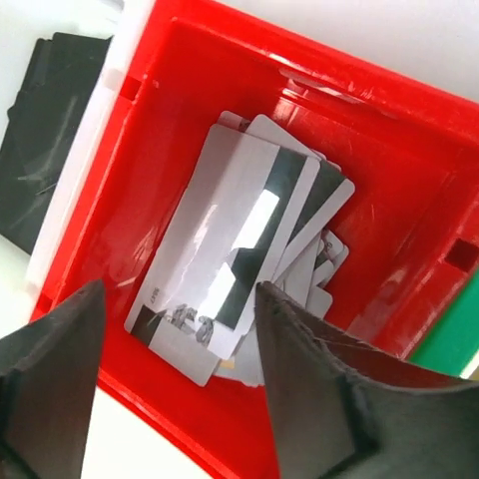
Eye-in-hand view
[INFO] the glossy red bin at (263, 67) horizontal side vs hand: right
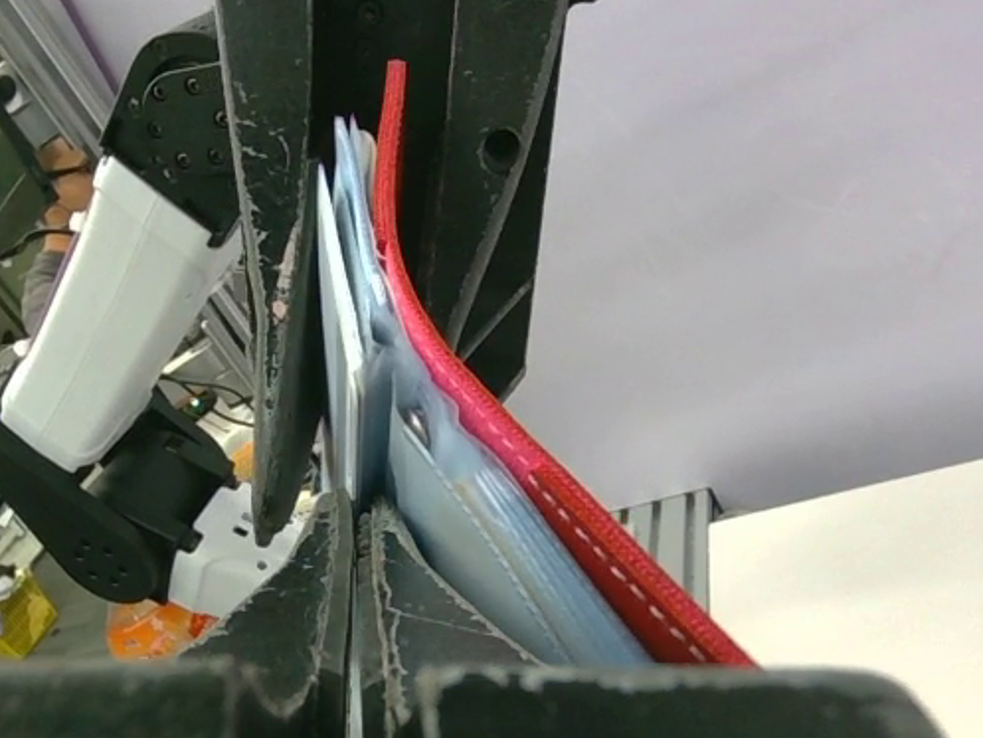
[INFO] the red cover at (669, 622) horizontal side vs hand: right
